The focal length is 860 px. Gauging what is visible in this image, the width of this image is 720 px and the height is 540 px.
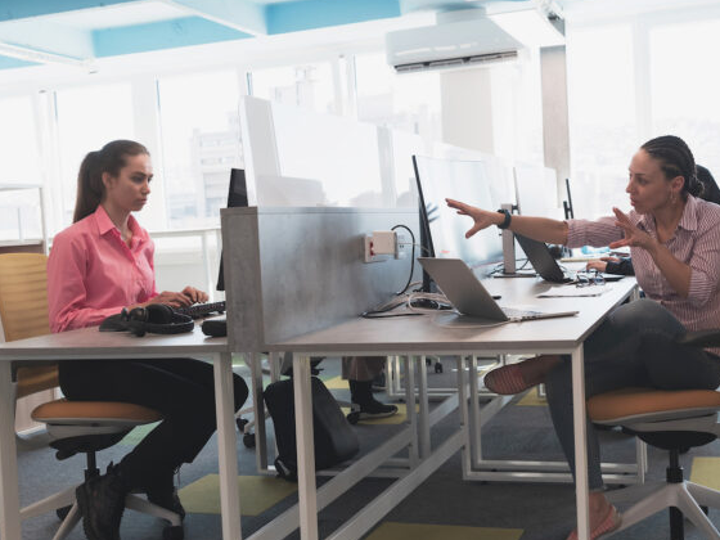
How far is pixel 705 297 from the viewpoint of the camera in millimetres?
2388

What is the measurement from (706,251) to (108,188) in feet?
6.07

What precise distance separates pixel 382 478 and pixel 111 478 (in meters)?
1.02

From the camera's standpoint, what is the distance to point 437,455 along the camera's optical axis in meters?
3.15

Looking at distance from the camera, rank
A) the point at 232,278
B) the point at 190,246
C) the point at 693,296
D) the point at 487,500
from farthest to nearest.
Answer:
the point at 190,246 → the point at 487,500 → the point at 693,296 → the point at 232,278

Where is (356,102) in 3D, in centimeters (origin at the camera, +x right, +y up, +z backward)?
(-2, 155, -796)

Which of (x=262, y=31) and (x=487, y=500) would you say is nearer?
(x=487, y=500)

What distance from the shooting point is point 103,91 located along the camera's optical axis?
9043 millimetres

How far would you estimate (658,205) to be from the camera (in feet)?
8.26

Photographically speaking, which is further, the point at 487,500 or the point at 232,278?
the point at 487,500

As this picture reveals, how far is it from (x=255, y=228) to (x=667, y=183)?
4.15 ft

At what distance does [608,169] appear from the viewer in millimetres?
6841

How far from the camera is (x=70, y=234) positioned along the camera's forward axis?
2.69 metres

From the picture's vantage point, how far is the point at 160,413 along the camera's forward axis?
8.22 ft

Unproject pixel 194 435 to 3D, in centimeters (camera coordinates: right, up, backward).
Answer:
(-48, -49, -260)

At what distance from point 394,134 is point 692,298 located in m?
1.31

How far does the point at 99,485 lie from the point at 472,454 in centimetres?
130

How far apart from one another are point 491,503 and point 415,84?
540 centimetres

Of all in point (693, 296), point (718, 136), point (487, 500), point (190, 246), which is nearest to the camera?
point (693, 296)

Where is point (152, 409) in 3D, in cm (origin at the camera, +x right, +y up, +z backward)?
(-57, -39, -249)

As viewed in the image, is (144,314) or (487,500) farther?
(487,500)

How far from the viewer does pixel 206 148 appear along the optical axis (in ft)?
28.4

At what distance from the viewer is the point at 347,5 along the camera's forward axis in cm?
707
